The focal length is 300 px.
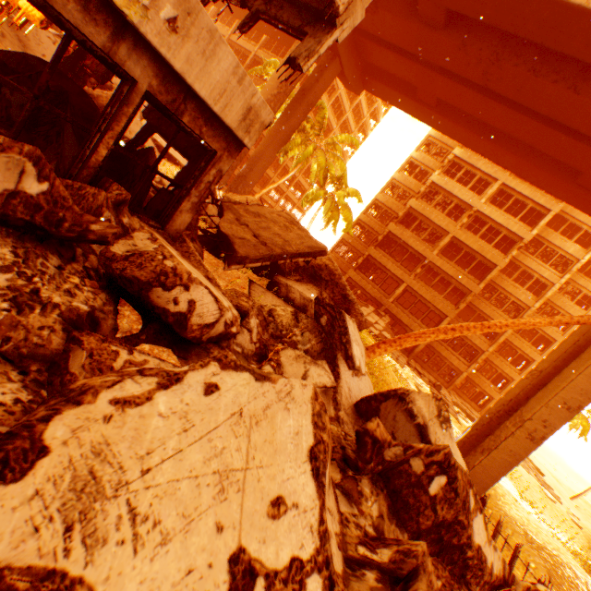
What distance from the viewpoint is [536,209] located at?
1001 inches

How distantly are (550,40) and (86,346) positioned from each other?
1967 centimetres

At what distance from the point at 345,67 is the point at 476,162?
14.6 metres

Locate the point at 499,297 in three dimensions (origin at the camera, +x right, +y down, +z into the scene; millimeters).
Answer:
(24031, 272, 34875)

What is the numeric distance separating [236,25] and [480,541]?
48.8 meters

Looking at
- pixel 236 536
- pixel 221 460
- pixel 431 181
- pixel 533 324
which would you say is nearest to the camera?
pixel 236 536

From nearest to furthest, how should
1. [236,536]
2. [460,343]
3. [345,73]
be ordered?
[236,536] < [345,73] < [460,343]

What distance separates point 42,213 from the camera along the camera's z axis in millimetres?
2377

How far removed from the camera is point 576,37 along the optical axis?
465 inches

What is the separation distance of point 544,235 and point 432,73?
67.3 ft

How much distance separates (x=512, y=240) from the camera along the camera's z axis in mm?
25906

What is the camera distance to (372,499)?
2.48m

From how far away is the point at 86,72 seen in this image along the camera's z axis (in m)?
6.73

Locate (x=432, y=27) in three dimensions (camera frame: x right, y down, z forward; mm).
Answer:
(7577, -14823, 16328)

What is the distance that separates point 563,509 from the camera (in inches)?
875

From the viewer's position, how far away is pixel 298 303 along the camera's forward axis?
842 centimetres

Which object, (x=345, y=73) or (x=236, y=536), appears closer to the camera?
(x=236, y=536)

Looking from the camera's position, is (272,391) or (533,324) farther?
(533,324)

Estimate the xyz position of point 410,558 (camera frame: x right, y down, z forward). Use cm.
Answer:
(72, 165, 185)

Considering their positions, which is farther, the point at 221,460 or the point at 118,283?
the point at 118,283

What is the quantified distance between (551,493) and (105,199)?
34554 mm

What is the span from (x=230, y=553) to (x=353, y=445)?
1865 millimetres

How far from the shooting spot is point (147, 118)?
5789 mm
